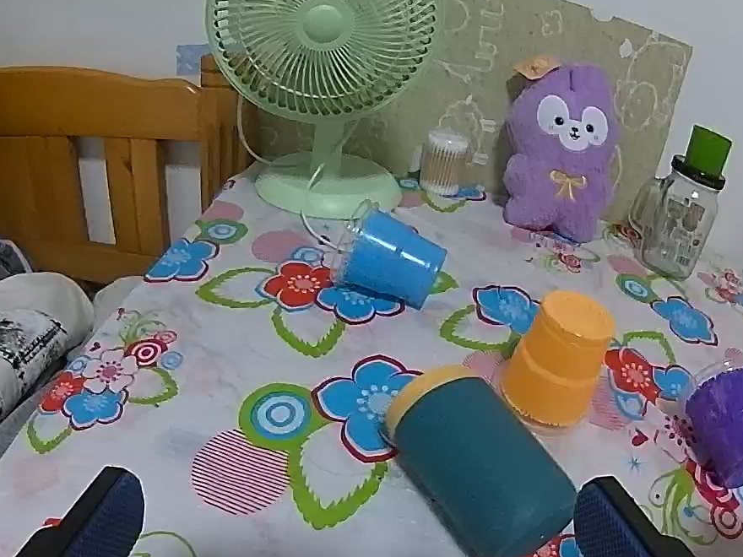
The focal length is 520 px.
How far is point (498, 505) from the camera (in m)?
0.231
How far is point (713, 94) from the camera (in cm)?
54.4
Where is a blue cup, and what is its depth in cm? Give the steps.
Pixel: (390, 257)
Edge pixels: (379, 293), (401, 222)
Apparent size = sqrt((401 - 379)^2 + (293 - 222)^2) = 74 px
True size ≈ 6.2 cm
Depth = focal length * true size / apparent size = 520 * 6.2 / 74 = 43.6 cm
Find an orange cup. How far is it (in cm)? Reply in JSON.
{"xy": [550, 380], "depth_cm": 31.5}
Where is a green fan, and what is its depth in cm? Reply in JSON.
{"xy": [324, 10], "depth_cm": 38.9}
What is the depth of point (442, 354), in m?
0.395
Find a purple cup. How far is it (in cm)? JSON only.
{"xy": [728, 410], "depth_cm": 29.6}
